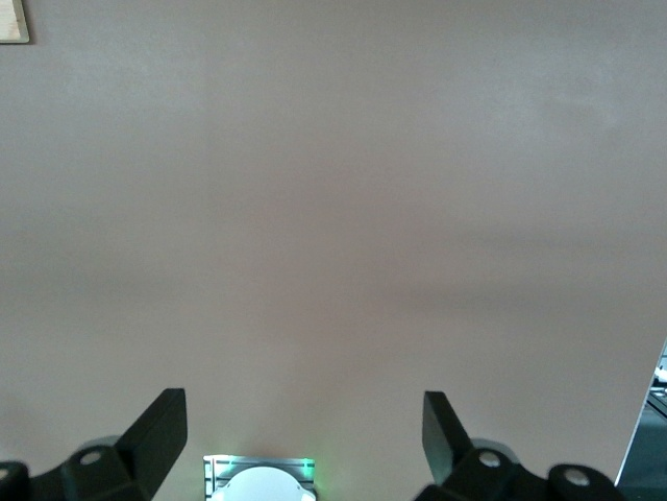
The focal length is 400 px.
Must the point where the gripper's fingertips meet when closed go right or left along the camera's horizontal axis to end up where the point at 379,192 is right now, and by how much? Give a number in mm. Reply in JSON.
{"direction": "right", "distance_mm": 74}

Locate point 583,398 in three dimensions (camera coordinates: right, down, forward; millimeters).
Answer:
(436, 258, 705)

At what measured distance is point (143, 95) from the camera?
536 mm

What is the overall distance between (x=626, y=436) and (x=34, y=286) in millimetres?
1042

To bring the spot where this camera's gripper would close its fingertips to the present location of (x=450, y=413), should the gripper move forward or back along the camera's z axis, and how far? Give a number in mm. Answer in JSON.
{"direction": "back", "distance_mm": 35}

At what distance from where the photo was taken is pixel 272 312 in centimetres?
63.6

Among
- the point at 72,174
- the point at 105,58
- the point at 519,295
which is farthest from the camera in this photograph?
the point at 519,295

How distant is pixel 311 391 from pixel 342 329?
12.9 centimetres

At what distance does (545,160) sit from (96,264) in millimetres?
682

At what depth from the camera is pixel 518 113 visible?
55.9 centimetres

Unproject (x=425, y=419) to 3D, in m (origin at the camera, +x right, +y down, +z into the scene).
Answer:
(0.032, 0.060, 0.145)

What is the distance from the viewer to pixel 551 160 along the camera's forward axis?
580 mm

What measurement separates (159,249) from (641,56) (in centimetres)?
72.8

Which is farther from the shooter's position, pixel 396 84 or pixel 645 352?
pixel 645 352

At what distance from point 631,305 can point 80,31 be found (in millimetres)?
901

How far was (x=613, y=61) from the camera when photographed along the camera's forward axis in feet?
1.781

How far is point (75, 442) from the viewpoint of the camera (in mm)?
697

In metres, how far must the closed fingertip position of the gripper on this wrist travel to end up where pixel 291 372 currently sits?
0.529

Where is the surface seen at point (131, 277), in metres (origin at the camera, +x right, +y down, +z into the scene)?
(-0.311, 0.038, 0.611)

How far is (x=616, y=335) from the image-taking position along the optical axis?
0.670 metres

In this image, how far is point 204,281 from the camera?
2.025ft

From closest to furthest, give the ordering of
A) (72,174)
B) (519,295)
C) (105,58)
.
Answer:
(105,58), (72,174), (519,295)

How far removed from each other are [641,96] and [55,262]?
880 mm

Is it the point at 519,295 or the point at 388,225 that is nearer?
the point at 388,225

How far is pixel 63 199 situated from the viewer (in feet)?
1.880

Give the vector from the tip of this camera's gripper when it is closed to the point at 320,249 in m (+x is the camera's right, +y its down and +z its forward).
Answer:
(-0.013, -0.063, 0.445)
